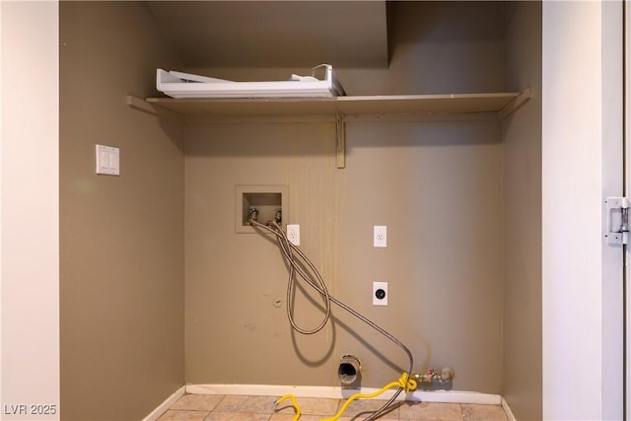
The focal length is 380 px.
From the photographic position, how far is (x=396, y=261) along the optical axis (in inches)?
83.2

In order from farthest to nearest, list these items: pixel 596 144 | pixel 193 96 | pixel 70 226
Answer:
1. pixel 193 96
2. pixel 70 226
3. pixel 596 144

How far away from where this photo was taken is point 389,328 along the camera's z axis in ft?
6.94

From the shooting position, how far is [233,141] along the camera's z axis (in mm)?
2193

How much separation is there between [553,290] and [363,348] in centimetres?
106

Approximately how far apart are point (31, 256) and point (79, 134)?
47cm

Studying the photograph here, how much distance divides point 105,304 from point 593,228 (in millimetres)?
1756

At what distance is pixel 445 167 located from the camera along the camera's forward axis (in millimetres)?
2080

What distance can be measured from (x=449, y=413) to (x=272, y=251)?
4.10ft

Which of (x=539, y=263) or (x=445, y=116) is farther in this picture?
(x=445, y=116)

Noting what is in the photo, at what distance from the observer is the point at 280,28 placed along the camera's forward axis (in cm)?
193

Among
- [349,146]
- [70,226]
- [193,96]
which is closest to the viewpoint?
[70,226]

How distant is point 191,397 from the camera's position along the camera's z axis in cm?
217

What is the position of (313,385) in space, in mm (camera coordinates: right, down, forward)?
(-14, 985, 2160)

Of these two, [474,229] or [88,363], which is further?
[474,229]

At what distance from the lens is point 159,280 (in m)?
1.97

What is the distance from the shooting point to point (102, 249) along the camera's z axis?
1554 millimetres

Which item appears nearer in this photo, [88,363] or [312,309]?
[88,363]

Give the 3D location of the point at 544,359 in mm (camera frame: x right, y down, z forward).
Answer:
(882, 573, 1474)

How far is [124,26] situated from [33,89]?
0.59 meters

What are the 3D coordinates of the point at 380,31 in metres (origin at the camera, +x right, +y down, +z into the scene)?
(0.32, -0.89, 1.90)

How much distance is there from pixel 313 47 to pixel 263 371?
182 centimetres

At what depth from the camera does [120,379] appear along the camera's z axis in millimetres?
1658
